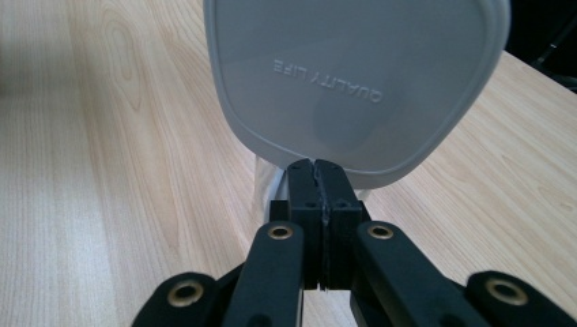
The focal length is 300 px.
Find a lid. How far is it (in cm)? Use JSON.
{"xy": [351, 78], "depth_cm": 8.3}
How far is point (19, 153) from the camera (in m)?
0.226
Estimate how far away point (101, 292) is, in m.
0.173
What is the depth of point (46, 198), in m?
0.205
